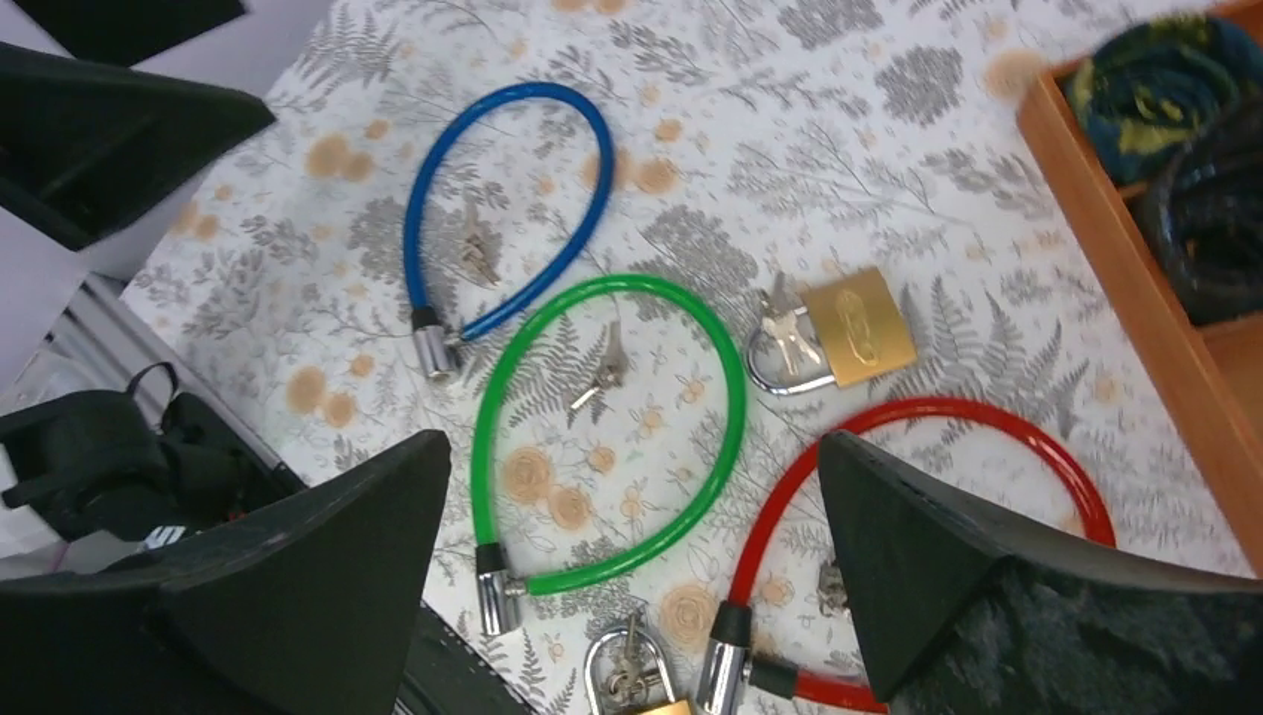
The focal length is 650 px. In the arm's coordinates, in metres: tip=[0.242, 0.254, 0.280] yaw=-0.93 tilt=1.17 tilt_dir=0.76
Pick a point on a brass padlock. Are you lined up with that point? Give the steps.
Brass padlock: pixel (848, 309)
Spot straight below the gripper: (761, 508)
Offset right in the image ≈ 0.062 m
Offset up in the image ≈ 0.120 m
Image right, in the arm's axes = (cos(yaw), sin(yaw)) = (cos(-0.93), sin(-0.93)) = (0.598, -0.802)
Image up, in the arm's axes = (-sin(yaw), cos(yaw)) = (0.802, 0.598)
Move = offset right * image right + offset up * image up = 0.062 * (0.598, -0.802) + 0.120 * (0.802, 0.598) = (0.133, 0.022) m
Target = tip + move = (0.242, 0.254) + (0.133, 0.022) = (0.375, 0.276) m
Length of the move = sqrt(0.133^2 + 0.022^2) = 0.135 m
Lined up (within 0.02 m)? 0.135 >= 0.02, so no
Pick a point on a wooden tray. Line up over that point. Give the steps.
Wooden tray: pixel (1204, 361)
Spot straight below the gripper: (761, 508)
Offset right in the image ≈ 0.225 m
Offset up in the image ≈ 0.062 m
Image right, in the arm's axes = (cos(yaw), sin(yaw)) = (cos(-0.93), sin(-0.93)) = (0.598, -0.802)
Image up, in the arm's axes = (-sin(yaw), cos(yaw)) = (0.802, 0.598)
Move = offset right * image right + offset up * image up = 0.225 * (0.598, -0.802) + 0.062 * (0.802, 0.598) = (0.184, -0.143) m
Target = tip + move = (0.242, 0.254) + (0.184, -0.143) = (0.426, 0.111) m
Length of the move = sqrt(0.184^2 + (-0.143)^2) = 0.233 m
Lined up before moving (within 0.02 m)? 0.233 >= 0.02, so no
